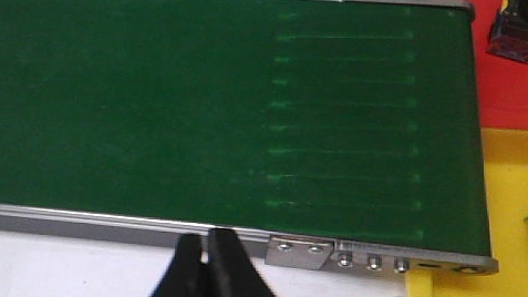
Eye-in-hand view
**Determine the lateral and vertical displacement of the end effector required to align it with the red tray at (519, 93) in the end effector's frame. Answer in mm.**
212 millimeters right / 42 millimeters down

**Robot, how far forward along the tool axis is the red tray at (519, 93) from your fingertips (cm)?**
26.6 centimeters

